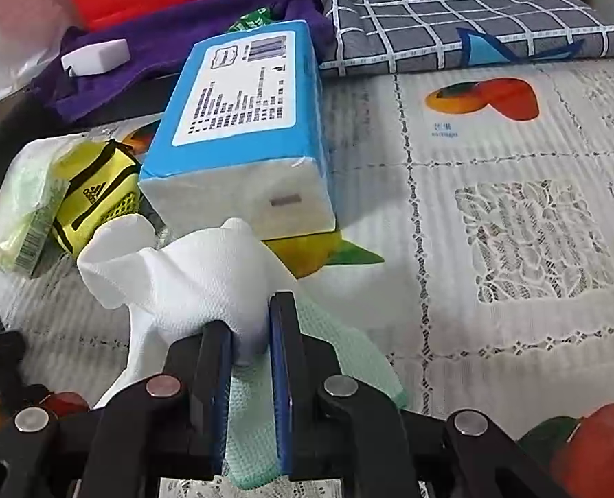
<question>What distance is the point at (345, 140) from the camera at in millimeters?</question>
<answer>264</answer>
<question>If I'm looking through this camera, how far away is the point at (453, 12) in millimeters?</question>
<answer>333</answer>
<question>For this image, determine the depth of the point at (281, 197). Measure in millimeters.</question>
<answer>201</answer>
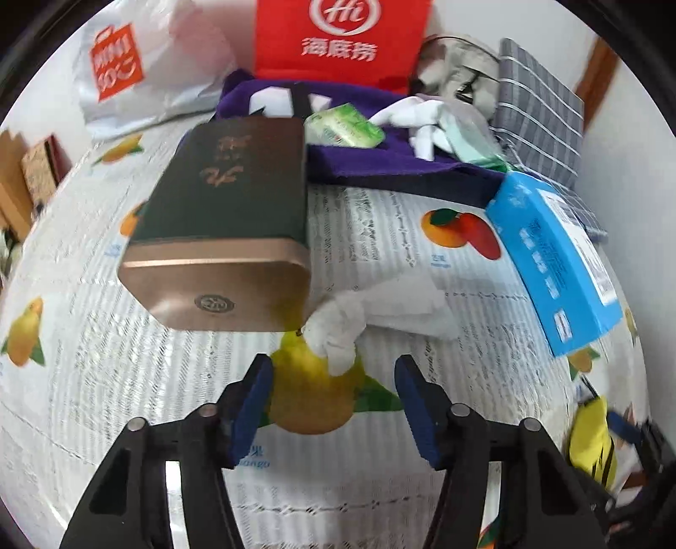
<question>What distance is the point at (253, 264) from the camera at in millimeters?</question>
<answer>84</answer>
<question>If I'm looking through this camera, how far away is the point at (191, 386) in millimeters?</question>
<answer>112</answer>
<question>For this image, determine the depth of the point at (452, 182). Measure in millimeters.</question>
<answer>193</answer>
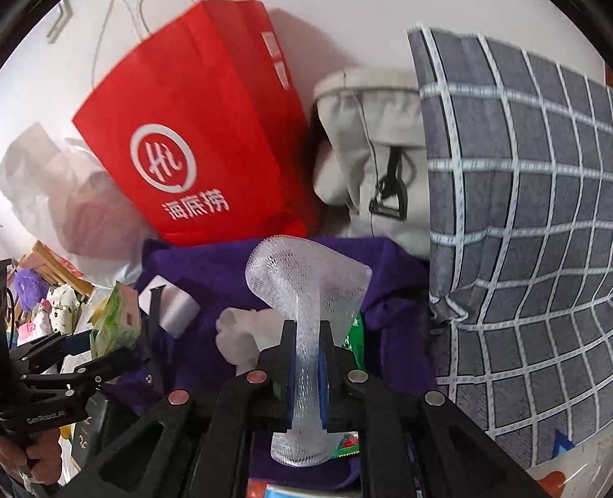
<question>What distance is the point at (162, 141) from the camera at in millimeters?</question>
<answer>192</answer>
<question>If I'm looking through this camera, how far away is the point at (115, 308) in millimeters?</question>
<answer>146</answer>
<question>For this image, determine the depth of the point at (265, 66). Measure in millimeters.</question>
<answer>178</answer>
